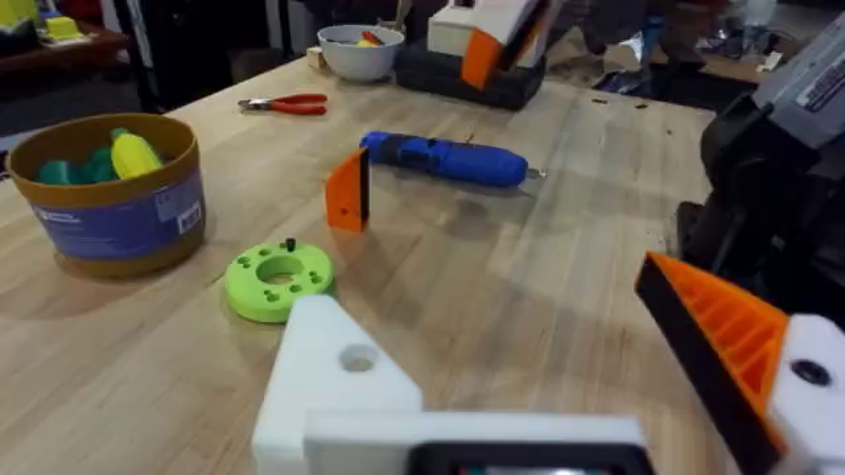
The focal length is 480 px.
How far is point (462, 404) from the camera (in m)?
0.332
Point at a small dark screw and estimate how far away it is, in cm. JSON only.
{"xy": [289, 246], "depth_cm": 42.1}
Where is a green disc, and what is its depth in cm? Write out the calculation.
Location: (277, 280)
Opposite edges: (232, 311), (317, 247)
Span in pixels = sqrt((317 - 232)**2 + (311 - 247)**2) = 106 px
Real span ~ 8.9 cm
Depth = focal length * real span / span in pixels = 480 * 8.9 / 106 = 40.3 cm
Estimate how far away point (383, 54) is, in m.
0.812
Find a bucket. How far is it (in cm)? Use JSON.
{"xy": [112, 198], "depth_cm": 35.8}
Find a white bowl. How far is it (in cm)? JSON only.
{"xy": [359, 50], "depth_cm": 79.4}
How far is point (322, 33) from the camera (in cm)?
85.4
